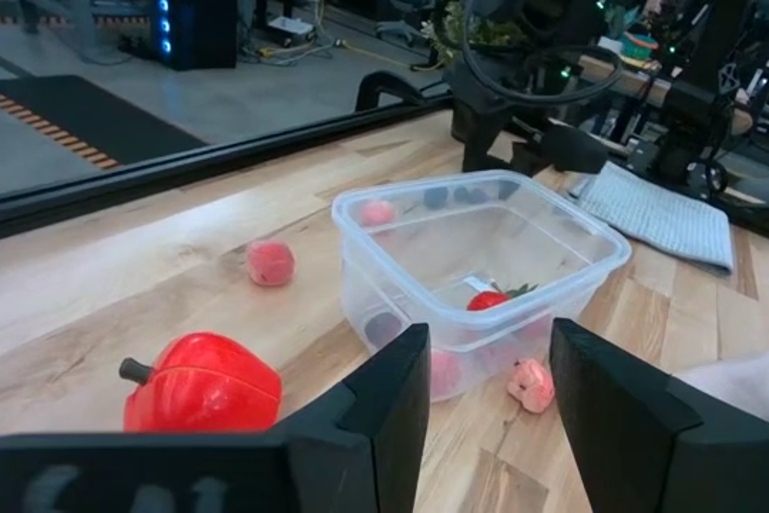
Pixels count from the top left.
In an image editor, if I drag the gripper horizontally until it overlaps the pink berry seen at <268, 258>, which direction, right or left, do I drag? left
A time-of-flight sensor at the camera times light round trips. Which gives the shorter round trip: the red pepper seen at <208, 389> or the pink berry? the red pepper
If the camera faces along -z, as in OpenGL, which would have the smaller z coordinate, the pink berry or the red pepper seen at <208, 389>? the pink berry
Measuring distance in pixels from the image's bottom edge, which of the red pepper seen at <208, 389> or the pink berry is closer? the red pepper
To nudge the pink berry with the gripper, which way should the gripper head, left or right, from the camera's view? left
